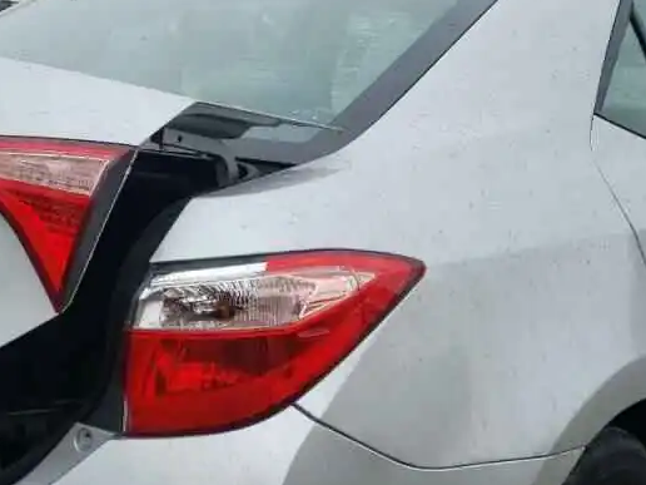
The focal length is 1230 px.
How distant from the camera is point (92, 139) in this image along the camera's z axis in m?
1.67

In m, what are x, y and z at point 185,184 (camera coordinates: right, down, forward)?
(-0.20, -0.08, 1.78)

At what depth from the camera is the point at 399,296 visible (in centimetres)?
175

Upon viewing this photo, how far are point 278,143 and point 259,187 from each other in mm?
139

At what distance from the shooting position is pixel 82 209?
1.64 meters

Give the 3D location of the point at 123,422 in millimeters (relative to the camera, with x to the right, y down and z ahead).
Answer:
(-273, 245, 1653)

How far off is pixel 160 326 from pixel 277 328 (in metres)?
0.16

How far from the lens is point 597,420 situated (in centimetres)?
204

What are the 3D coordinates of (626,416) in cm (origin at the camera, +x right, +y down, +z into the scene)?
(56, 32, 224)

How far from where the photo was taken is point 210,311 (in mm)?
1658

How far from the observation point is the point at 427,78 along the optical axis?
2096 mm

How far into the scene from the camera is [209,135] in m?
1.85

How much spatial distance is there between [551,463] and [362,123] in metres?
0.62

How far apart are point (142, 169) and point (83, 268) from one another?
18 cm

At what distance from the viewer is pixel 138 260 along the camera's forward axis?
1711 mm

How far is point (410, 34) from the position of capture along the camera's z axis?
226 cm
